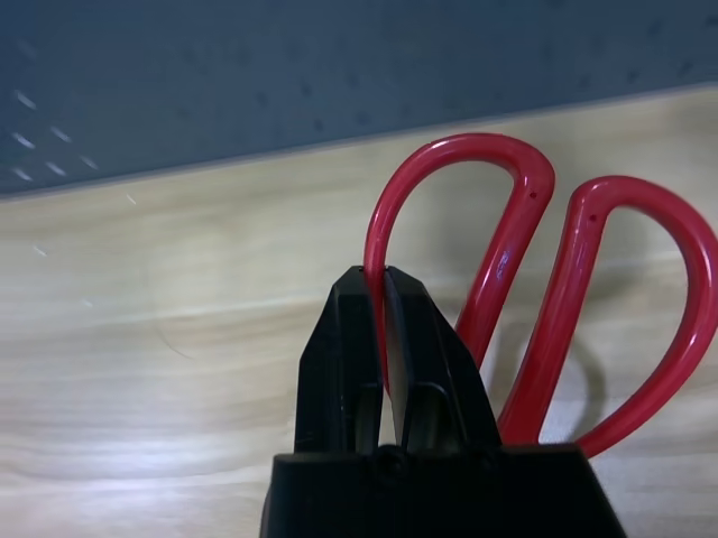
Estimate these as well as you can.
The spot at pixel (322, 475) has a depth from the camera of 6 cm.
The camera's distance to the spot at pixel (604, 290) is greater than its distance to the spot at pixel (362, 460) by 12 cm.
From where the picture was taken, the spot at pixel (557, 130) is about 21 cm away.
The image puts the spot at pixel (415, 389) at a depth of 9 cm.
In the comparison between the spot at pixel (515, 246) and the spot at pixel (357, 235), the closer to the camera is the spot at pixel (515, 246).
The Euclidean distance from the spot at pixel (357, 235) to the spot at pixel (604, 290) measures 11 cm.
